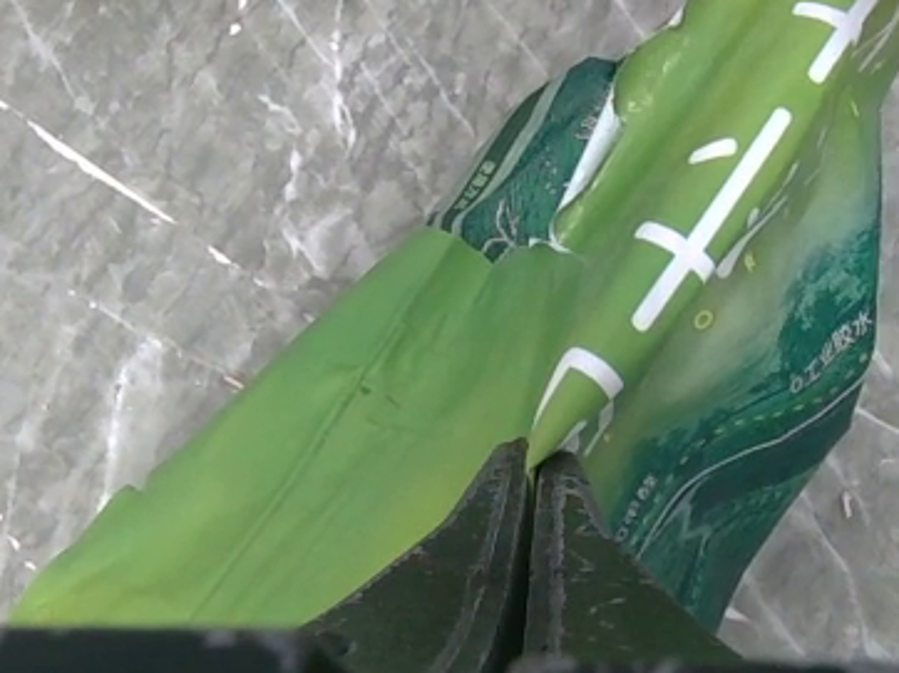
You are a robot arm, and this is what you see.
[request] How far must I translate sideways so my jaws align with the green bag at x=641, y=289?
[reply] Just about 15 mm right.
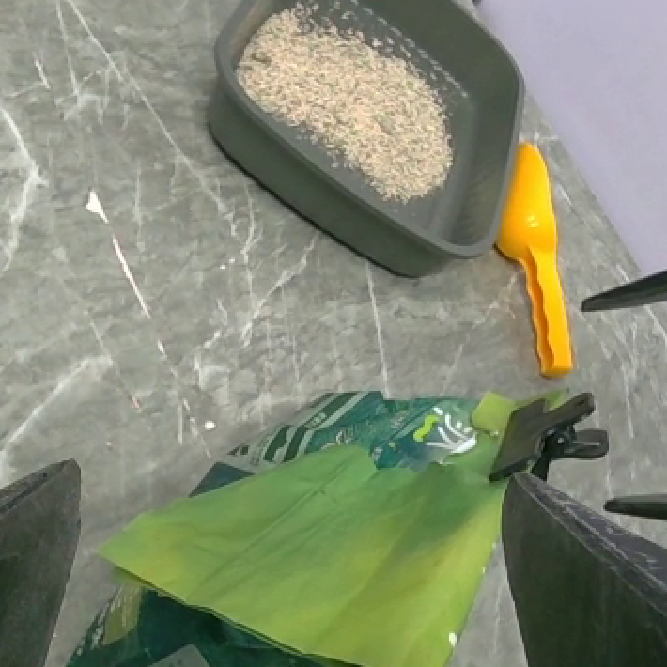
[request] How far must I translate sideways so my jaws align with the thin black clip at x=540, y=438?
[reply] Just about 97 mm right.
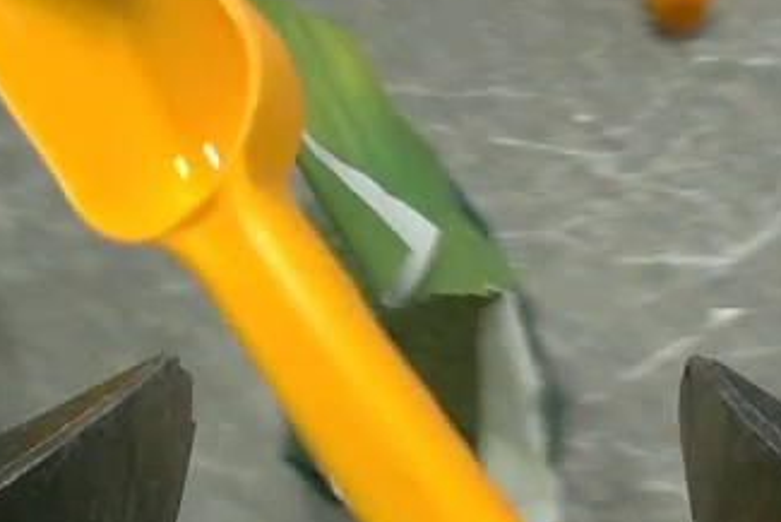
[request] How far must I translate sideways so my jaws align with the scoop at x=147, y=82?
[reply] Just about 74 mm left.
